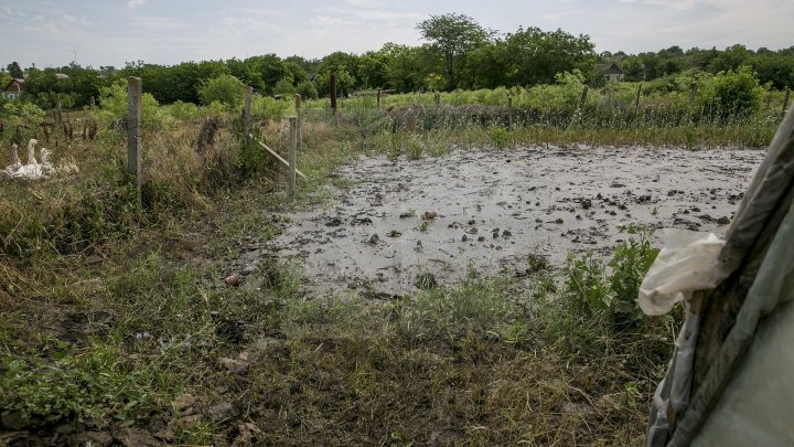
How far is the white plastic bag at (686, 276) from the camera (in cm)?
122.5
